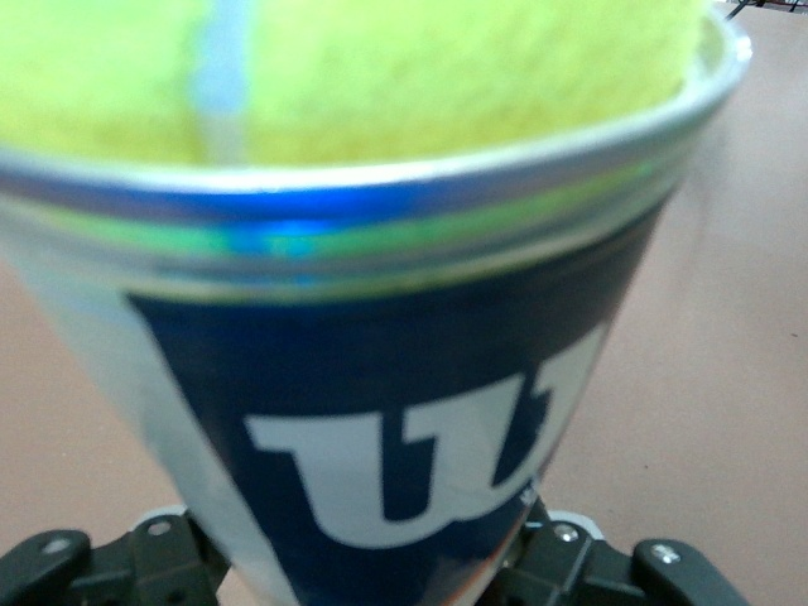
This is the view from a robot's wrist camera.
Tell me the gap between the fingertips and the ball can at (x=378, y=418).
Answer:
122 mm.
